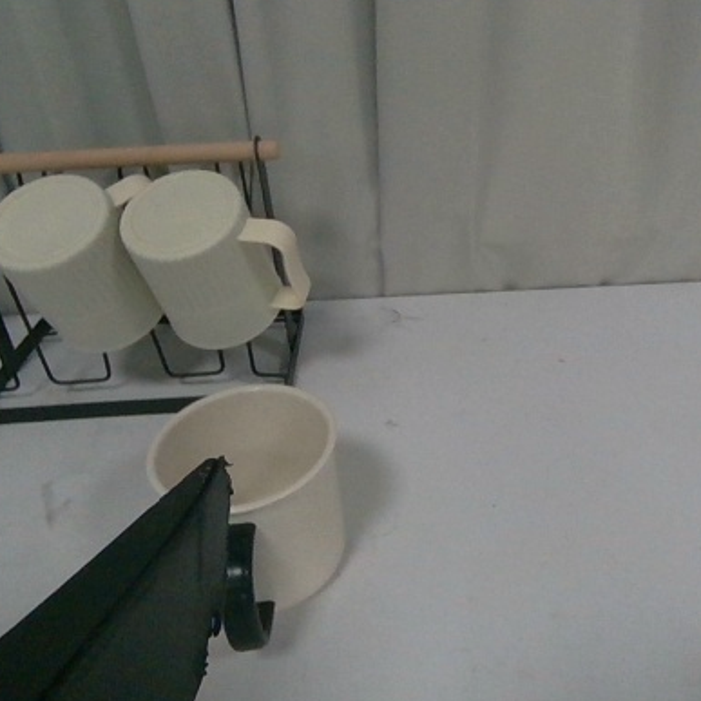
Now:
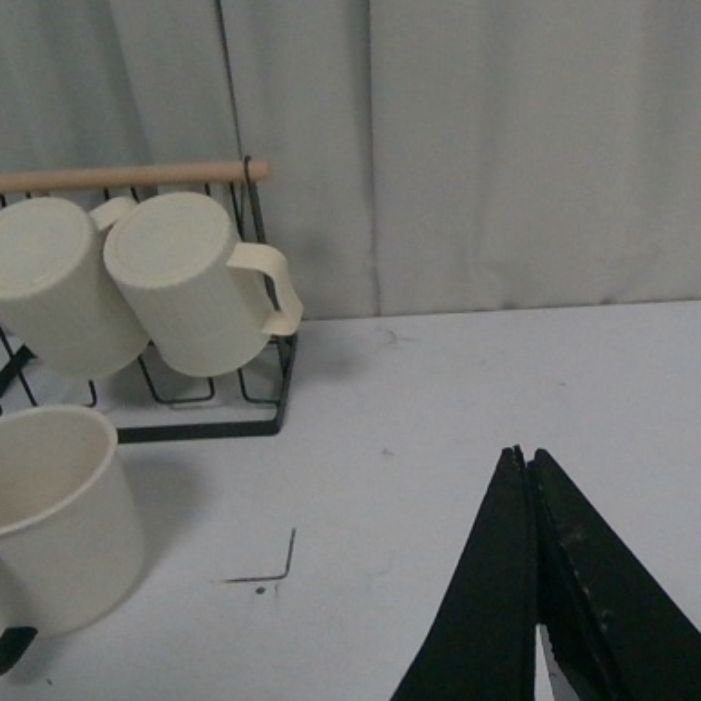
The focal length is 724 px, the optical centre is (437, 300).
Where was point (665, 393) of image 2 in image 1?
[661, 370]
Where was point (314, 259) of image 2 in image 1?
[320, 240]
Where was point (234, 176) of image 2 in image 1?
[244, 156]
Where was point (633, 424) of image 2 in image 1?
[629, 398]
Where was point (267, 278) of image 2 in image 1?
[276, 252]
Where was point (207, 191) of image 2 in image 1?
[217, 169]
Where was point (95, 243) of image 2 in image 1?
[111, 218]
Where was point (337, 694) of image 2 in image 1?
[343, 643]
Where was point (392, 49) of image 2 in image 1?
[396, 34]
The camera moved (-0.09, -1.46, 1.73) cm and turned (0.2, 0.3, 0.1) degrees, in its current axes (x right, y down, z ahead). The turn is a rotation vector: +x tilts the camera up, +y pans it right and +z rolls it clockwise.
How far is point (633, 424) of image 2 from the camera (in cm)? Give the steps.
In image 1: (629, 398)
Lens distortion: small
With the camera's turn undone = (629, 398) rotated by (-0.2, -0.3, -0.1) degrees = (625, 400)
Shift in y = 400 - 424 = -24 px
Pixels from centre = 400 - 300 = 100 px
Depth = (focal length * move down - pixels from centre * move ahead) / shift = (724 * (-1.46) - 100 * 1.73) / (-24) = (-1057.04 - 173) / (-24) = -1230.04 / (-24) = 51.3 cm
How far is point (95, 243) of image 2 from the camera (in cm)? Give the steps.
In image 1: (111, 218)
Lens distortion: small
With the camera's turn undone = (111, 218) rotated by (-0.2, -0.3, -0.1) degrees = (106, 221)
Shift in y = 221 - 243 = -22 px
Pixels from centre = 221 - 300 = -79 px
Depth = (focal length * move down - pixels from centre * move ahead) / shift = (724 * (-1.46) - (-79) * 1.73) / (-22) = (-1057.04 - (-136.67)) / (-22) = -920.37 / (-22) = 41.8 cm
